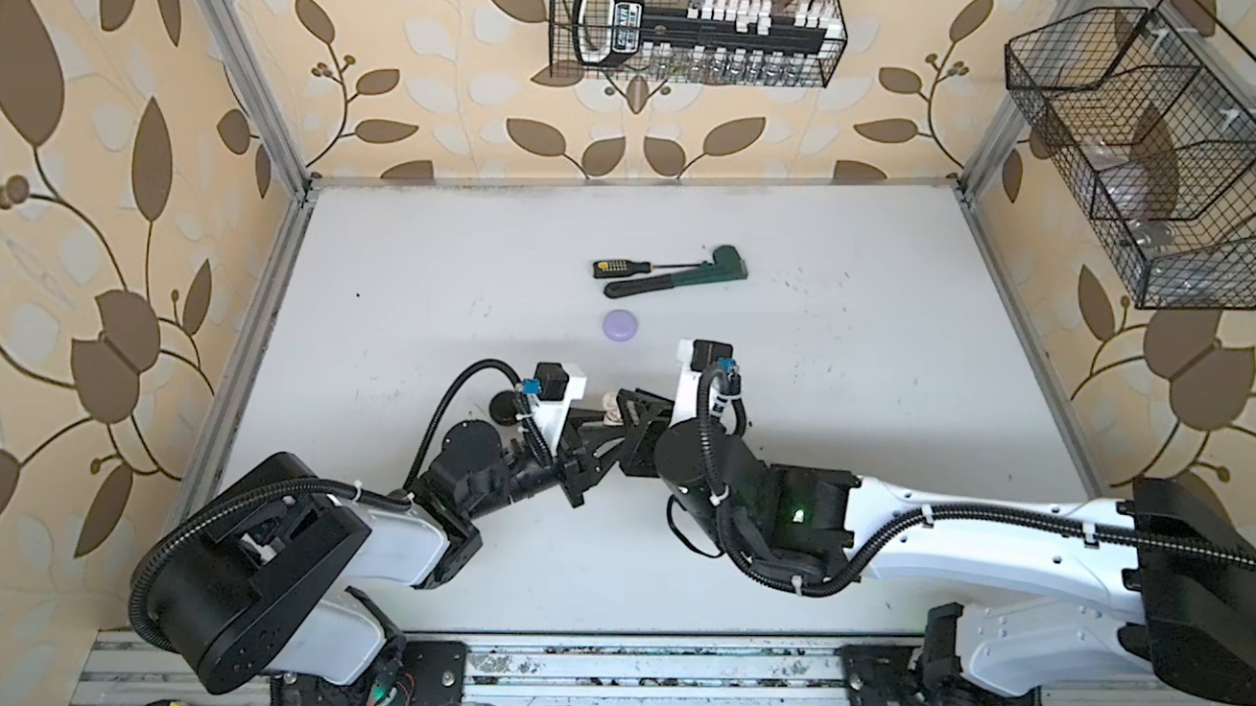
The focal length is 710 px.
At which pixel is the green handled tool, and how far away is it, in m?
(632, 277), 1.091 m
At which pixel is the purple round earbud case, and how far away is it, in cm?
(620, 324), 104.0 cm
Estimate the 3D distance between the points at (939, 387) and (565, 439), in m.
0.571
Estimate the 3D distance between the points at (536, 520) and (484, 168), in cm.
61.9
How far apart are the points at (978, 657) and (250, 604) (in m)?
0.588
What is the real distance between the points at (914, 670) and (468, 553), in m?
0.481
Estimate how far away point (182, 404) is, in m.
0.890
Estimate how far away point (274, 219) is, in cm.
124.3
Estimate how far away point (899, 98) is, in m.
1.118
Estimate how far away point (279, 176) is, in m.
1.224
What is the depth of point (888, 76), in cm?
109.4
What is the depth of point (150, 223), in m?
0.875
